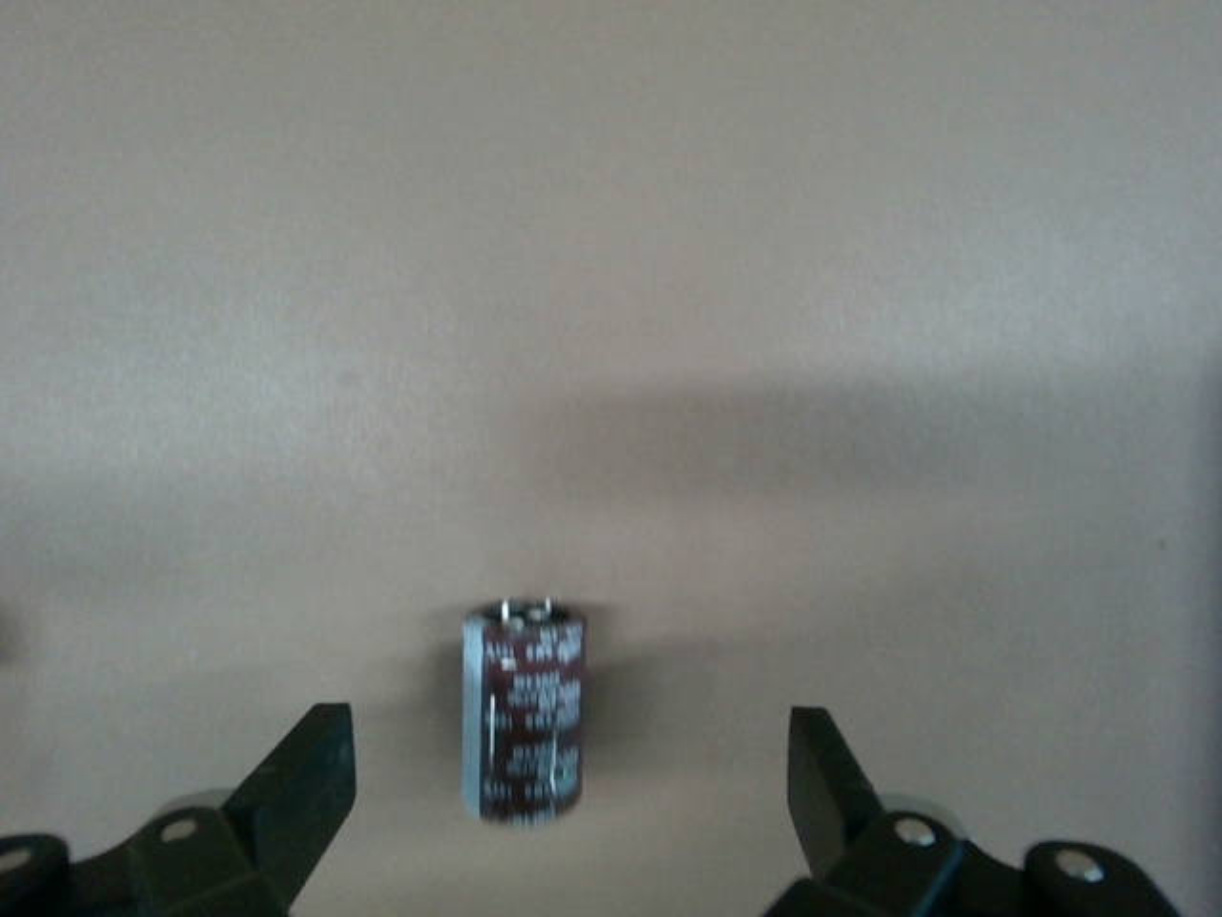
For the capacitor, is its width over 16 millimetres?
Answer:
yep
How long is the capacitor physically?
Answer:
Estimated 52 millimetres.
